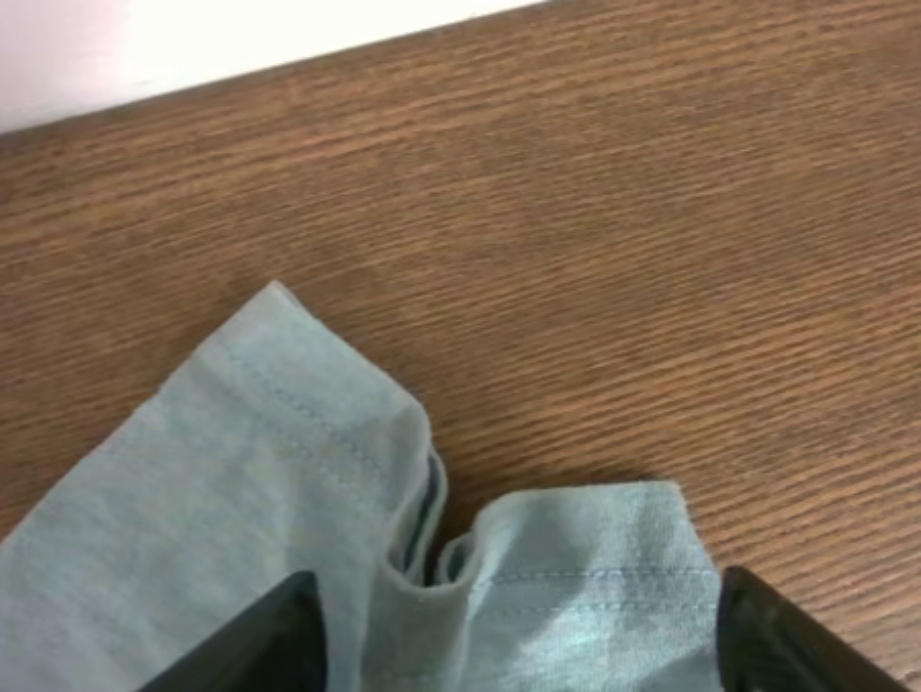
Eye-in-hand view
<question>Does the hand's line of travel pass the cloth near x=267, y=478 at a distance of 30 millimetres or less?</question>
<answer>No.</answer>
<question>How far away along the pointing direction is the cloth from the gripper fingertips (mm)? Just the number.</question>
<answer>31</answer>
